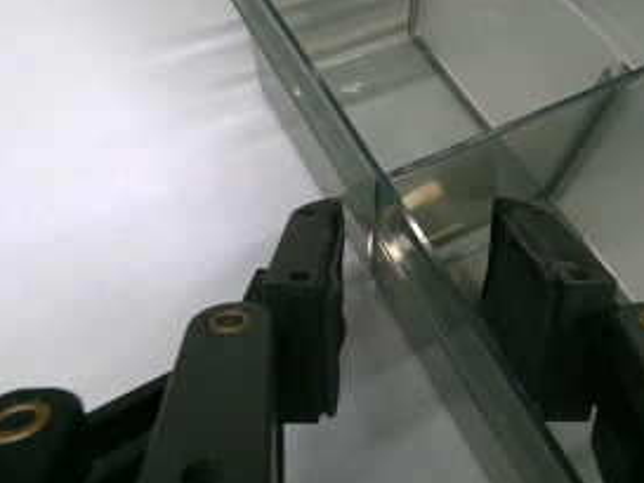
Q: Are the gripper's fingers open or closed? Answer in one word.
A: Open
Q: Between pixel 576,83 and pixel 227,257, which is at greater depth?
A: Pixel 227,257.
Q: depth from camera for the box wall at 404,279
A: 7.1 cm.
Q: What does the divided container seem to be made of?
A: It seems to be made of clear plastic or glass.
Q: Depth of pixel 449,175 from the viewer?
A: 7.6 cm.
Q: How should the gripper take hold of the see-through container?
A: Gently, by its side wall.
